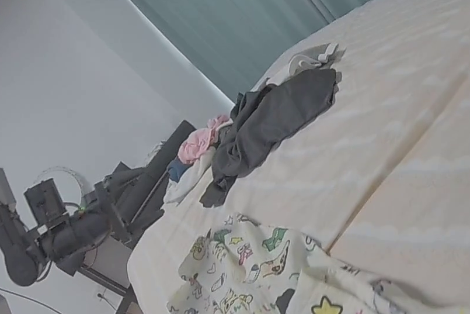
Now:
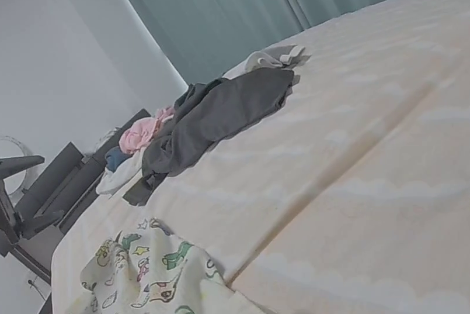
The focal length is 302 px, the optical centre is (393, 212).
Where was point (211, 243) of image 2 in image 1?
[304, 224]
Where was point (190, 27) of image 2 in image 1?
[217, 38]
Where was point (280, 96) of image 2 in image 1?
[329, 95]
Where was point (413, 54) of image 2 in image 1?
[443, 44]
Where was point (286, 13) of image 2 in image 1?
[310, 10]
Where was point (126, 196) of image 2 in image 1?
[202, 200]
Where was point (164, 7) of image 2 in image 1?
[189, 23]
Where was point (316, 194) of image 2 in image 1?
[387, 175]
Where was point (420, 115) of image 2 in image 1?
[461, 103]
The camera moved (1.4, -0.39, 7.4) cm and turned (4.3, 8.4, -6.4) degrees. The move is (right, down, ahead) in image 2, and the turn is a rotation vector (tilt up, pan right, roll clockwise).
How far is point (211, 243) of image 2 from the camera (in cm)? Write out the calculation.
In image 1: (304, 224)
Lens distortion: too large to triangulate
Depth by eye ≈ 27.9 cm
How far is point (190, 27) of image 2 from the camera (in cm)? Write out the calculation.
In image 1: (217, 38)
Lens distortion: too large to triangulate
Depth by eye ≈ 178.6 cm
